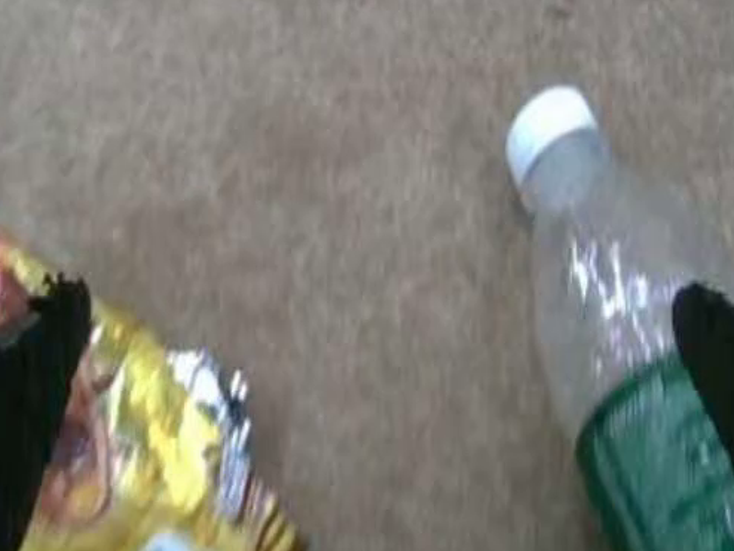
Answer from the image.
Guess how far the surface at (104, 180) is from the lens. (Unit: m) Approximately 0.279 m.
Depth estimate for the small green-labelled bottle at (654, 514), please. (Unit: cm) Around 18.0 cm.
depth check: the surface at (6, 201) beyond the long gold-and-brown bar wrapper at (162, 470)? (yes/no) yes
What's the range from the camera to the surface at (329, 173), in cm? About 28.5 cm.
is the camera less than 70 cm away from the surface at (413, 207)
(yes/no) yes
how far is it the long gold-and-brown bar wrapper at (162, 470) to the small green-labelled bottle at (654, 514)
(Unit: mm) approx 139 mm
